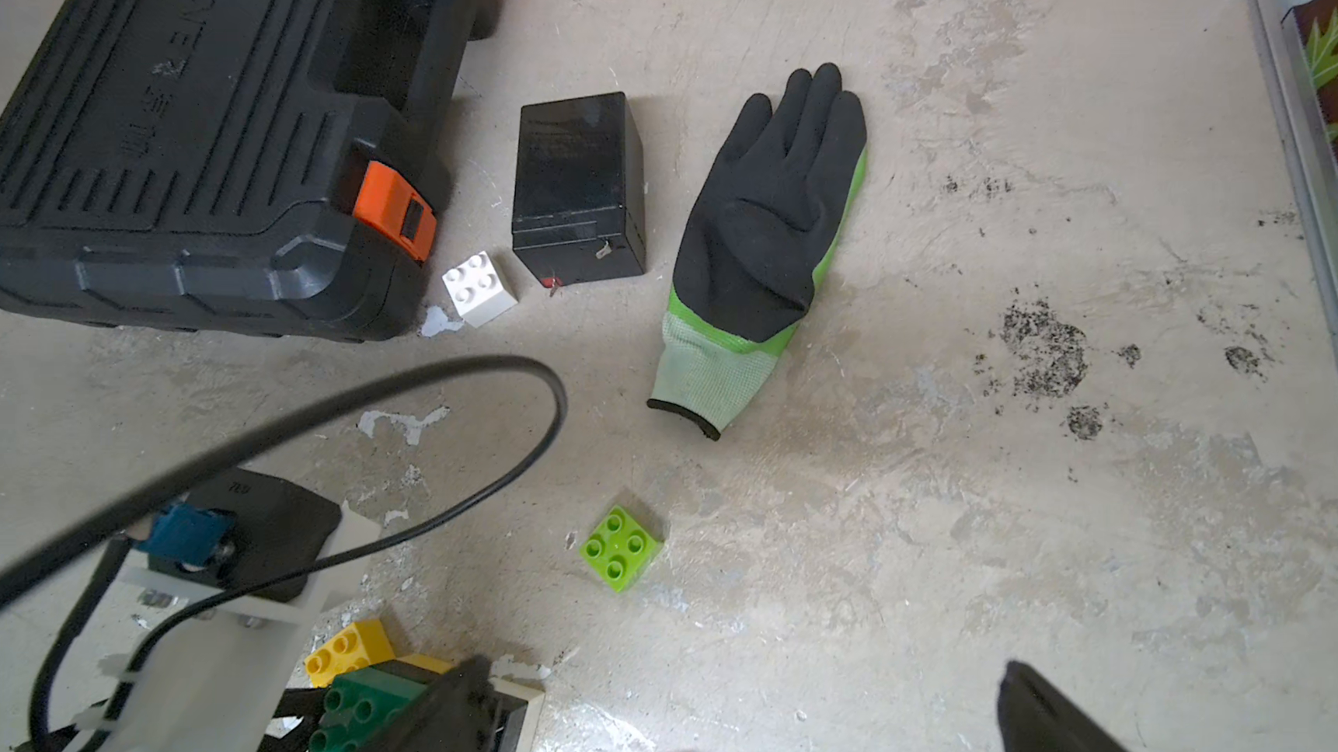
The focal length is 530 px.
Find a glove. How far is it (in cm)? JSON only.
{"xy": [767, 232], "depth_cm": 31.9}
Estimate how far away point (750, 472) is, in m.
0.308
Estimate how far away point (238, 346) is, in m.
0.364
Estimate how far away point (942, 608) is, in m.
0.279
